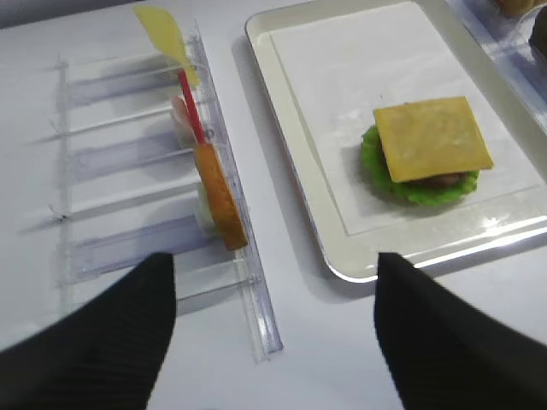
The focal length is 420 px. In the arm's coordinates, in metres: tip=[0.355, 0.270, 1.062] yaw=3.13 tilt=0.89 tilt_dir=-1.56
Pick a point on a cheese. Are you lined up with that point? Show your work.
Cheese: at (432, 137)
Going straight down, the gripper lands at: (282, 372)
Offset right in the picture ~ 0.143 m
Offset up in the picture ~ 0.196 m
Picture right, in the arm's axes = (cos(yaw), sin(yaw)) = (cos(3.13), sin(3.13)) = (-1.000, 0.012)
Picture up, in the arm's axes = (-sin(yaw), cos(yaw)) = (-0.012, -1.000)
Move = offset right * picture right + offset up * picture up = 0.143 * (-1.000, 0.012) + 0.196 * (-0.012, -1.000) = (-0.145, -0.194) m
New position = tip + move = (0.355, 0.270) + (-0.145, -0.194) = (0.210, 0.076) m
Distance to move = sqrt((-0.145)**2 + (-0.194)**2) = 0.242 m
Lined up (within 0.02 m)? 0.242 >= 0.02, so no
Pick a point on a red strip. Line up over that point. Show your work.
Red strip: at (191, 104)
Going straight down, the gripper lands at: (282, 372)
Offset right in the picture ~ -0.086 m
Offset up in the picture ~ 0.235 m
Picture right, in the arm's axes = (cos(yaw), sin(yaw)) = (cos(3.13), sin(3.13)) = (-1.000, 0.012)
Picture up, in the arm's axes = (-sin(yaw), cos(yaw)) = (-0.012, -1.000)
Move = offset right * picture right + offset up * picture up = -0.086 * (-1.000, 0.012) + 0.235 * (-0.012, -1.000) = (0.083, -0.236) m
New position = tip + move = (0.355, 0.270) + (0.083, -0.236) = (0.438, 0.034) m
Distance to move = sqrt(0.083**2 + (-0.236)**2) = 0.250 m
Lined up already (within 0.02 m)? 0.250 >= 0.02, so no
